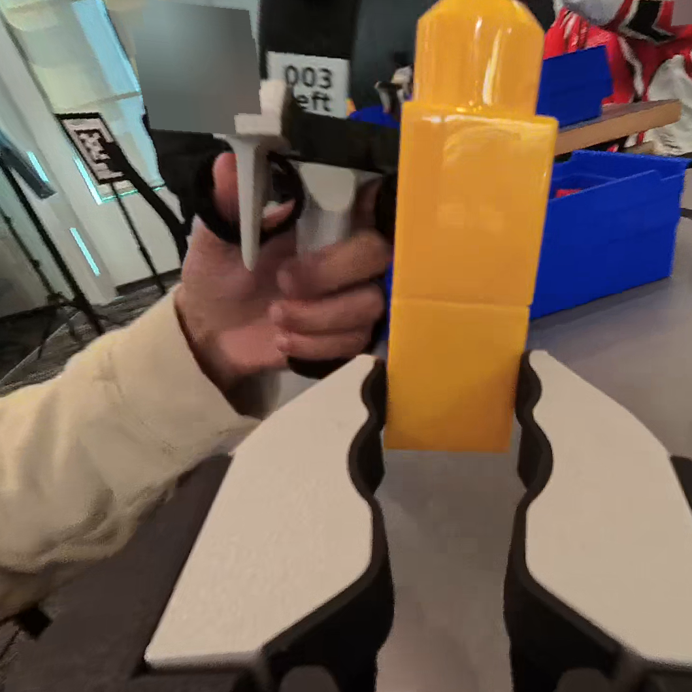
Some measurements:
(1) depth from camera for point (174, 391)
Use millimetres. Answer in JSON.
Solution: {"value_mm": 338}
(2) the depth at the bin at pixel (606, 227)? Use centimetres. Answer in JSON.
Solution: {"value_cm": 42.2}
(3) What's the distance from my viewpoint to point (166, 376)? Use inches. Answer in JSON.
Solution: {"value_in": 13.3}
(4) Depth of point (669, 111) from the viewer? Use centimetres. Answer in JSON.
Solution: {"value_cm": 80.2}
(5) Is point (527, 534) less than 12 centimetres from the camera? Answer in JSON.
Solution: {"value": true}
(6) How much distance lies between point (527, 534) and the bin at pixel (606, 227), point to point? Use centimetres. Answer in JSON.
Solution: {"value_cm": 42.3}
